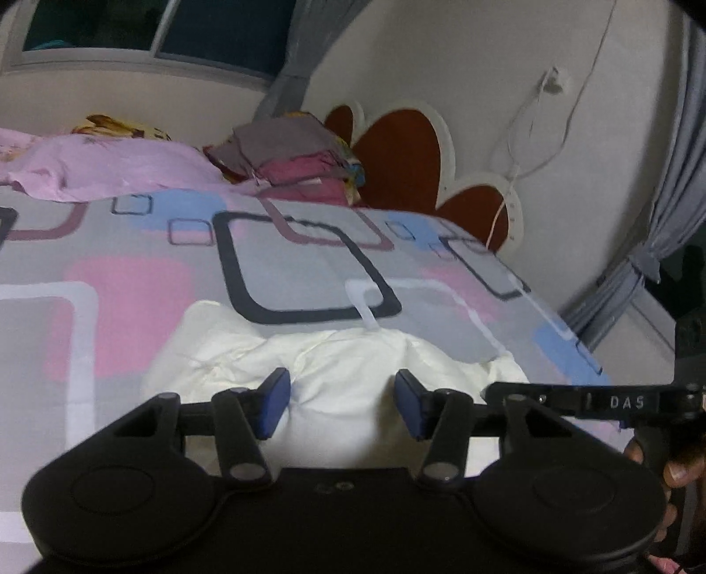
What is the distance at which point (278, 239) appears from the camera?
49.5 centimetres

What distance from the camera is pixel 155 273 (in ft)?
1.080

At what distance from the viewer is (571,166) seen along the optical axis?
93.3cm

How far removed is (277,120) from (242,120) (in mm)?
283

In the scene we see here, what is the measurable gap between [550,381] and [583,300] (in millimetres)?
653

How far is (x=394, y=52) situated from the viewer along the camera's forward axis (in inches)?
58.31

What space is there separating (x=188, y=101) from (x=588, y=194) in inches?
75.51

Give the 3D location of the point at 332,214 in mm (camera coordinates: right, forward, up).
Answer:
(-31, 665, 174)

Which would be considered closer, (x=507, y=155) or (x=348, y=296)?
(x=348, y=296)

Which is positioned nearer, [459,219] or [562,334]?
[562,334]

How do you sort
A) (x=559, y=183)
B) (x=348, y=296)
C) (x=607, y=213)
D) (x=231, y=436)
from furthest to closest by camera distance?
(x=559, y=183) → (x=607, y=213) → (x=348, y=296) → (x=231, y=436)

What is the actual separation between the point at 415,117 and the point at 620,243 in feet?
3.479

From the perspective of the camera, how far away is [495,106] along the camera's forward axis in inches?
44.20

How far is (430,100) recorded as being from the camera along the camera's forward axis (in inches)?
53.40

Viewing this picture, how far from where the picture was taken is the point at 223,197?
0.533 meters

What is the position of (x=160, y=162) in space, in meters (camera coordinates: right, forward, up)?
(-0.424, 0.615, 0.310)

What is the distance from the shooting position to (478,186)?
119.4 cm

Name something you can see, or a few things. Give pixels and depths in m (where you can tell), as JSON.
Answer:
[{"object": "pink cloth", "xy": [102, 168], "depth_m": 0.482}, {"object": "headboard", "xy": [406, 150], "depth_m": 1.434}, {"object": "cream garment", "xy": [336, 366]}, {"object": "bed sheet", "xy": [287, 265], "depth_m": 0.452}]
